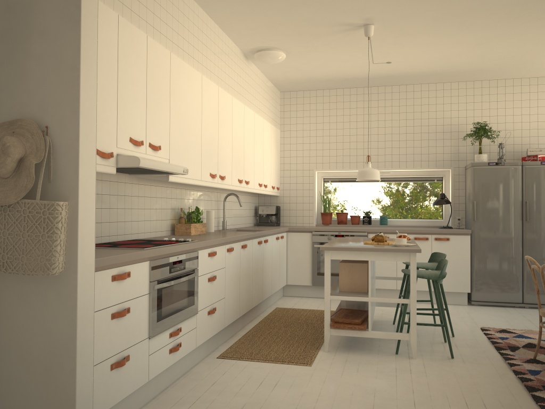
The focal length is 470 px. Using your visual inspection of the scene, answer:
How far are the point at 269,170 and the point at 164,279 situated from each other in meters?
3.60

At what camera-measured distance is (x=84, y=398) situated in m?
2.08

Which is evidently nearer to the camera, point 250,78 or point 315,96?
point 250,78

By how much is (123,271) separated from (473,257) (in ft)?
15.3

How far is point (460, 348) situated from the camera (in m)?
4.01

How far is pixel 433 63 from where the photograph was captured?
557 cm

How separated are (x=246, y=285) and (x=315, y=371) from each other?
135 cm

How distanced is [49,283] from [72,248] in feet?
0.63

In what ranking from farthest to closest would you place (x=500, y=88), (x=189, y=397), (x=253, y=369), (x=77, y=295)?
1. (x=500, y=88)
2. (x=253, y=369)
3. (x=189, y=397)
4. (x=77, y=295)

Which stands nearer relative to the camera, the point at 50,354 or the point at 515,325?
the point at 50,354

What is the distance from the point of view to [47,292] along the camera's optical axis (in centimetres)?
206

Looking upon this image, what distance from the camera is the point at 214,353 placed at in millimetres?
3806

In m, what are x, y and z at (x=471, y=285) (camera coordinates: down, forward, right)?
(1.04, 5.80, 2.44)

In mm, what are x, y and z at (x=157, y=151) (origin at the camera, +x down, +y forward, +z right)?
(-346, 3296, -801)

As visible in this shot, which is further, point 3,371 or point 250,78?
point 250,78

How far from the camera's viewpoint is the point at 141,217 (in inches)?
147

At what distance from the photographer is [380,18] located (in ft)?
14.0

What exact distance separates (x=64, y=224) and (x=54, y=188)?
0.58 ft

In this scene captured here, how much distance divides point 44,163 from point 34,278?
1.67 ft

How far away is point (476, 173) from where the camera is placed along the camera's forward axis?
19.0 feet

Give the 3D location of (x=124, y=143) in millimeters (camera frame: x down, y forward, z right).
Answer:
(-352, 2890, -904)

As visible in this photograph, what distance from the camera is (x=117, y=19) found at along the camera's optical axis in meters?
2.82

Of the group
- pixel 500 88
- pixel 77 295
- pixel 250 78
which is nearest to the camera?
pixel 77 295
